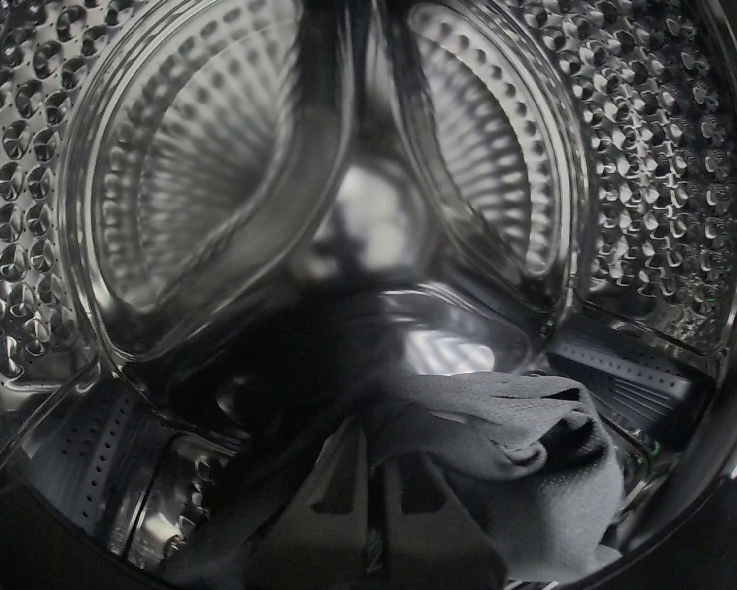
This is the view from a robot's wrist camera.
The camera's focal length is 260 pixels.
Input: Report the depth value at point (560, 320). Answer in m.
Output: About 0.242 meters from the camera.
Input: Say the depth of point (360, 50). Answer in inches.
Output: Maybe 5.0 inches.
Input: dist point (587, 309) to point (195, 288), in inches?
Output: ~14.5 inches
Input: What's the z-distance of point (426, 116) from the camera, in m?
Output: I'd say 0.149 meters.
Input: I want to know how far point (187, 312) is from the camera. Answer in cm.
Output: 16.5 centimeters.
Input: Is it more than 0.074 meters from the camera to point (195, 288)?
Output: Yes
